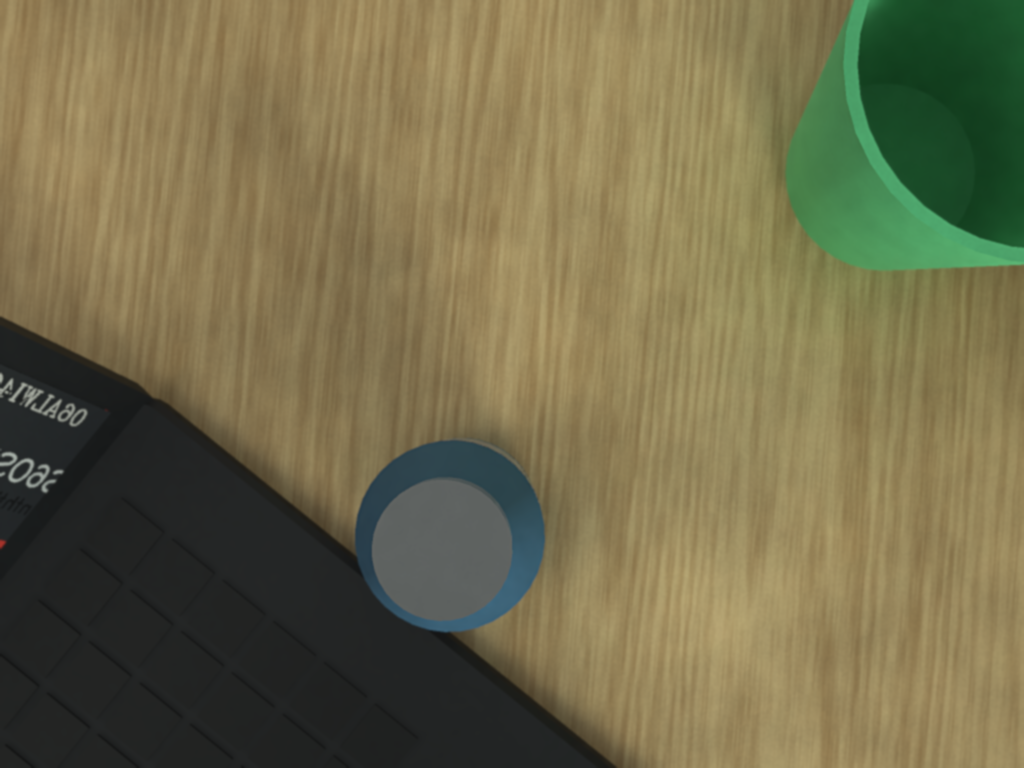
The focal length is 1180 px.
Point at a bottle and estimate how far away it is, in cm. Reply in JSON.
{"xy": [450, 534], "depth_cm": 25.3}
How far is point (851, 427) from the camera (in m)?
0.358
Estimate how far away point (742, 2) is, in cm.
36.2
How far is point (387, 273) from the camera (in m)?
0.359
